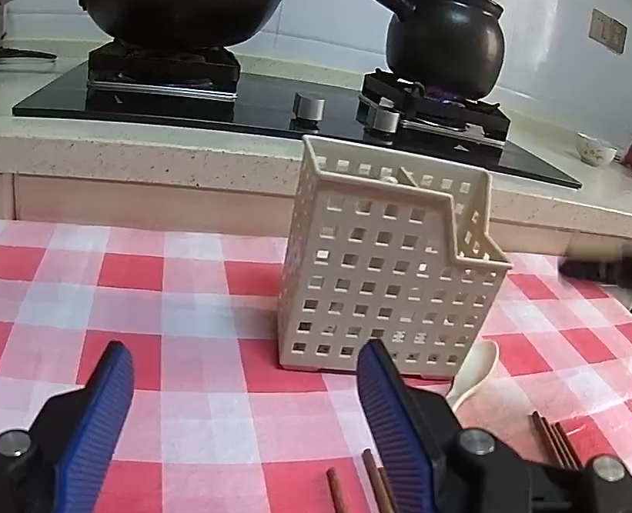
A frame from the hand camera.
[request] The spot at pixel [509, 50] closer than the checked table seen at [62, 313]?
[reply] nope
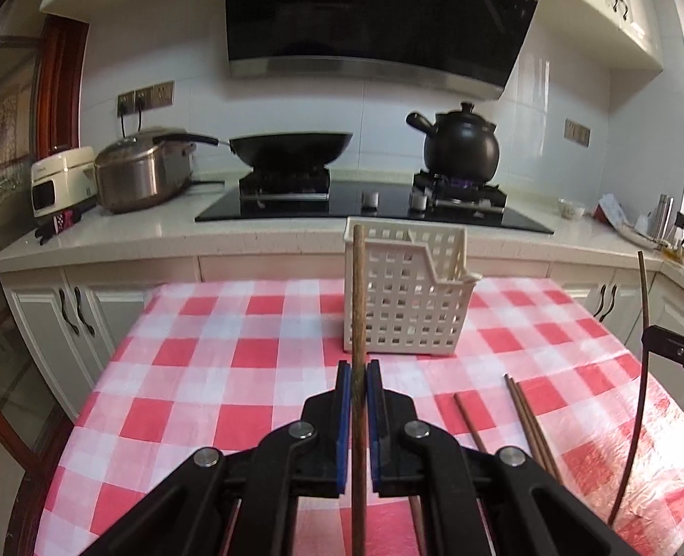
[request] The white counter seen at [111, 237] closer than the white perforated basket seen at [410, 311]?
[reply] nope
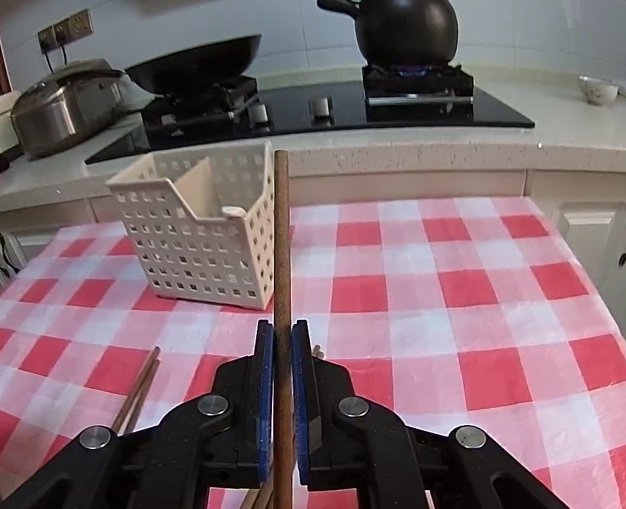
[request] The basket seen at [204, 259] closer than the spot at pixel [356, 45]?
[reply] yep
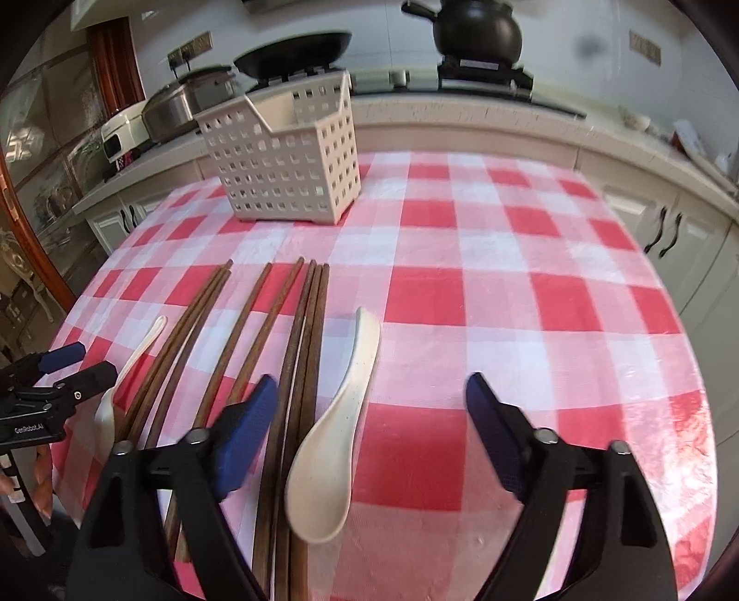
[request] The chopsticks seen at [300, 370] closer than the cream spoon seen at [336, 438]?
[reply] nope
